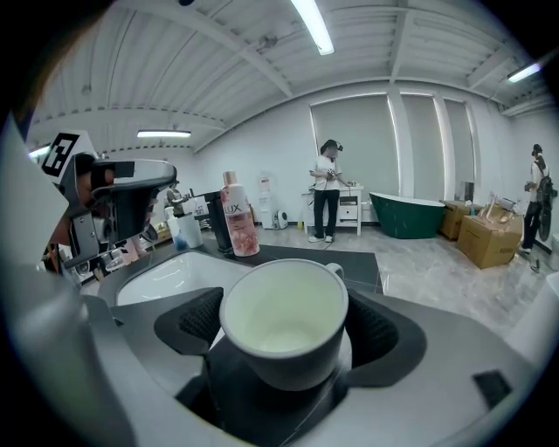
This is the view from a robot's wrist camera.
<question>Find the distance between the spot at pixel (189, 179) and the camera.</question>
<answer>4.27 metres</answer>
<question>What's the z-distance of the pink LUX bottle from the camera? Don't guess: give "unknown" if it isn't shown.</question>
<answer>0.30 metres</answer>
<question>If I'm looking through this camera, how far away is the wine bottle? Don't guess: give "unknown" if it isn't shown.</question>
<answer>unknown</answer>
